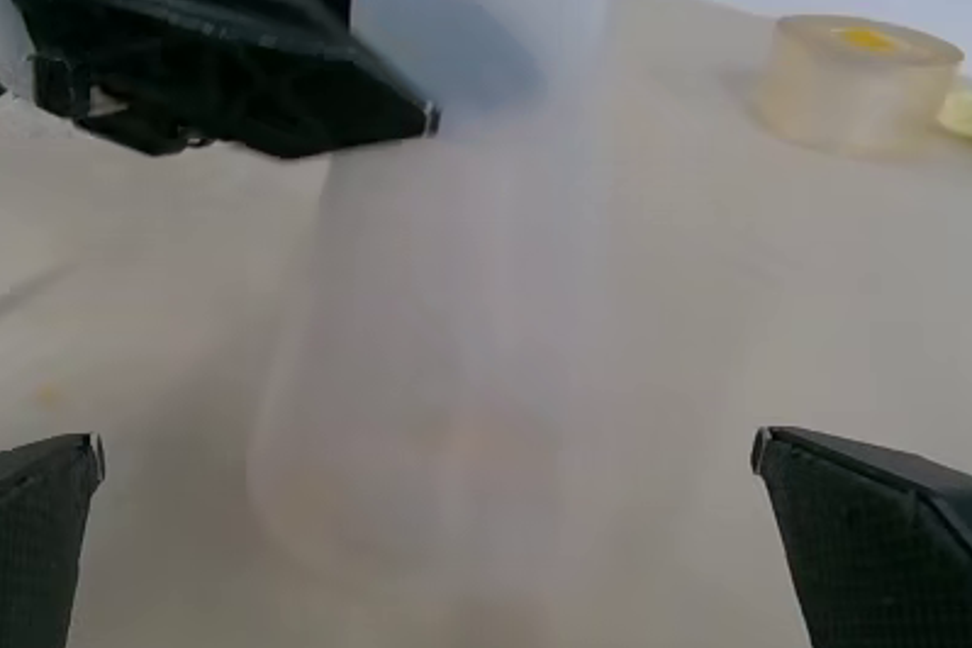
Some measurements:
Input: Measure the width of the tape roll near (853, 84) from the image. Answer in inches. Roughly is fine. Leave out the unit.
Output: 3
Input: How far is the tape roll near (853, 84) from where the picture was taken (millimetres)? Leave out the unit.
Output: 484
